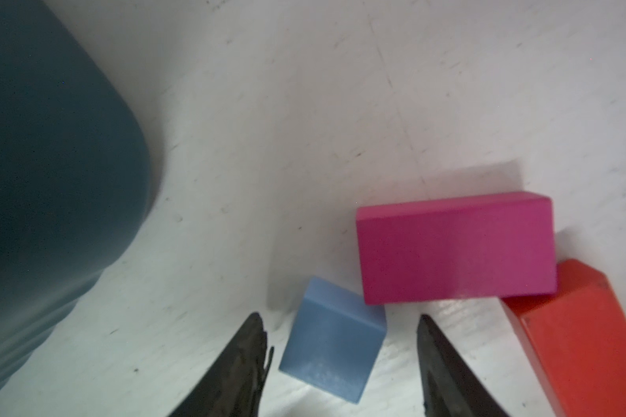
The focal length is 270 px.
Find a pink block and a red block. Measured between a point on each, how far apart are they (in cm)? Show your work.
Pink block: at (453, 247), depth ≈ 8.3 cm
Red block: at (586, 345), depth ≈ 8.4 cm
Gap across the image ≈ 5.1 cm
Depth gap = 8.4 − 8.3 = 0.1 cm
Total distance = √(gap across the image² + depth gap²) = √(5.1² + 0.1²) = 5.1 cm
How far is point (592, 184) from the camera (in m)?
0.091
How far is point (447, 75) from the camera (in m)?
0.092
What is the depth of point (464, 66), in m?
0.091
